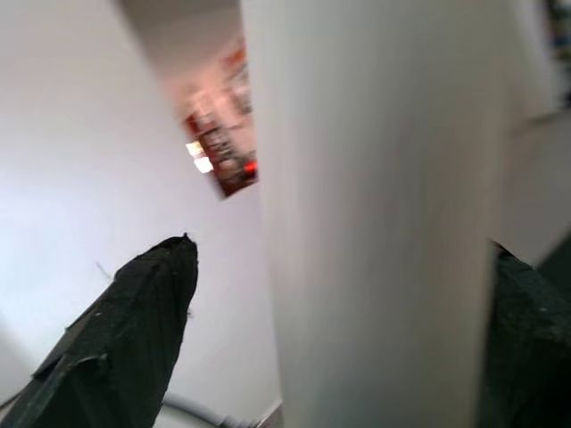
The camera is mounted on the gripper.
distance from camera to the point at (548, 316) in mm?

64

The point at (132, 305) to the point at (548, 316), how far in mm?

75

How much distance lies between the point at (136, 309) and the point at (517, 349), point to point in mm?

72

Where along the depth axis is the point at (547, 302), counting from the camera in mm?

67

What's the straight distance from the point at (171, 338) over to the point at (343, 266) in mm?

44

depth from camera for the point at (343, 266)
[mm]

63

